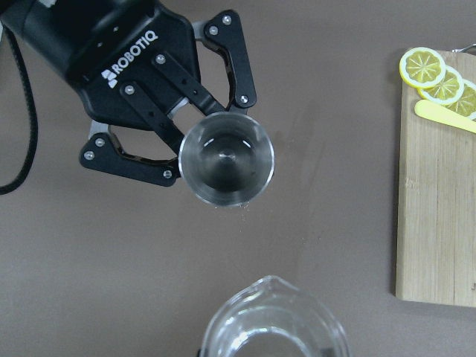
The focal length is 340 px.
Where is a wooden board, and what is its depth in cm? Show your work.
Location: (436, 187)
Endpoints: (435, 302), (440, 124)
Size in the image = sqrt((440 - 435)^2 + (302 - 124)^2) = 178 px
Actual size: about 22.3 cm
Depth = focal length * actual size / size in the image = 340 * 22.3 / 178 = 42.6 cm
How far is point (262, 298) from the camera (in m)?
0.431
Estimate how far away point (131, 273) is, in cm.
43.8
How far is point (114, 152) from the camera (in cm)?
21.1
